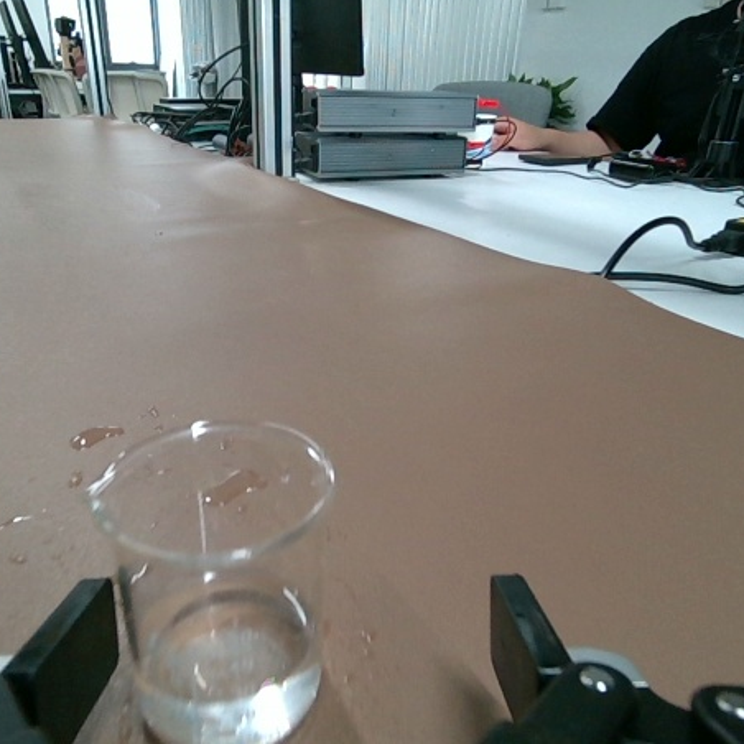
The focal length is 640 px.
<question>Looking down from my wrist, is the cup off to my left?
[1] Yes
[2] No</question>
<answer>[1]</answer>
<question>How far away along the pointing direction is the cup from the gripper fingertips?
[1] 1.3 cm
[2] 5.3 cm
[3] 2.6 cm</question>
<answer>[2]</answer>
